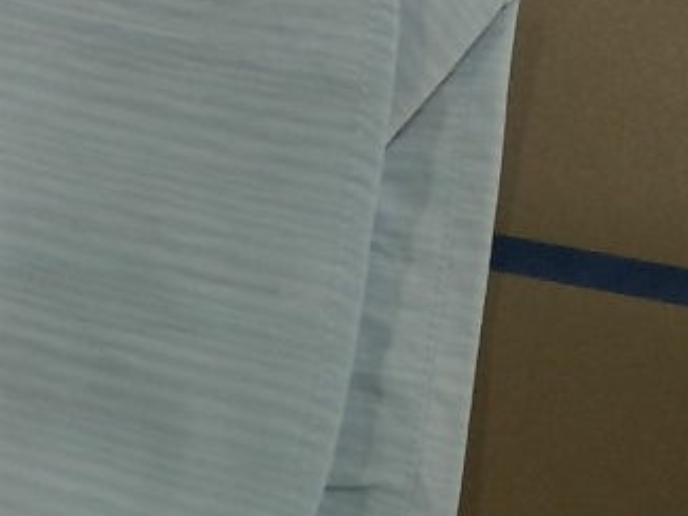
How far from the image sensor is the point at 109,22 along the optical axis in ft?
0.876

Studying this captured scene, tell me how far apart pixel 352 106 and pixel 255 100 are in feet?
0.086

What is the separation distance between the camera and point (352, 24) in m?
0.263

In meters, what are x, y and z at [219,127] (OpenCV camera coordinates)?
(-0.033, -0.034, 0.261)

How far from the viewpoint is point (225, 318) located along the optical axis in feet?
0.824

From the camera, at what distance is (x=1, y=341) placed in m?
0.254

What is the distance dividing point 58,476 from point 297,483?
0.060m

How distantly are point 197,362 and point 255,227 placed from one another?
0.038 metres

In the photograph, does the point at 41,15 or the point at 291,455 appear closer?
the point at 291,455

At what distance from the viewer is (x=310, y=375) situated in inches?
9.73

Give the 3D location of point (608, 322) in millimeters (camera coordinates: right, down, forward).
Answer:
(67, 16, 246)

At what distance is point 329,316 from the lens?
0.250 meters

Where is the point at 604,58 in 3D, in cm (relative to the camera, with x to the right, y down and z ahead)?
(6.9, -5.3, 25.7)

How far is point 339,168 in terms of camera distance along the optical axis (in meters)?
0.256

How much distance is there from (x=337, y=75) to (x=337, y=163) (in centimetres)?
2.4

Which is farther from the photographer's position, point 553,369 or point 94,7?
point 94,7

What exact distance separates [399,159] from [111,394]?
0.096m

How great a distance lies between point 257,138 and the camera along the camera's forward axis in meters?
0.260

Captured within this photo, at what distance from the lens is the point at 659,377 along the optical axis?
0.243m

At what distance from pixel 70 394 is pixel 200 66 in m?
0.092
